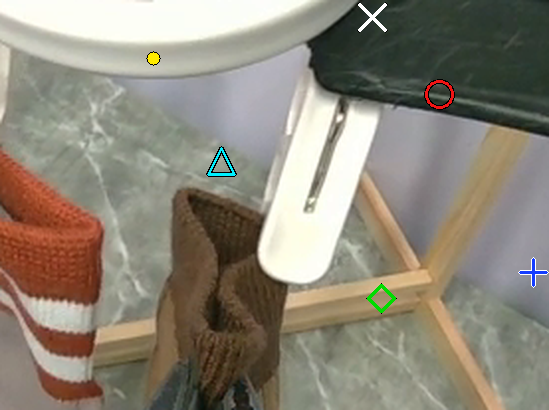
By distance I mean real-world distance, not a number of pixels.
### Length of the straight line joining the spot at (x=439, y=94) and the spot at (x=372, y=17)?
1.8 centimeters.

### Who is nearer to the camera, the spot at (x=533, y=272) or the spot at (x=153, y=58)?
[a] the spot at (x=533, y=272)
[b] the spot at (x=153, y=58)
b

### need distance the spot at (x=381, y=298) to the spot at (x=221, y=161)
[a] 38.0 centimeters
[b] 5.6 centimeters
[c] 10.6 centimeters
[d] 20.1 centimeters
d

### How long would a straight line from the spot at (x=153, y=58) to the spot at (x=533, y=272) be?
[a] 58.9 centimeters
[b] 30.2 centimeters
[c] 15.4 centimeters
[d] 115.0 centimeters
a

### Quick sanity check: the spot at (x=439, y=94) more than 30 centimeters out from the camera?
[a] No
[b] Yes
a

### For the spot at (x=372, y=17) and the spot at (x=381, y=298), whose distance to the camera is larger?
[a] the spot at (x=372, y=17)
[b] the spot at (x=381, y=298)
b

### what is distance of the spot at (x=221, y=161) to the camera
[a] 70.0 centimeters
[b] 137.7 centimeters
a

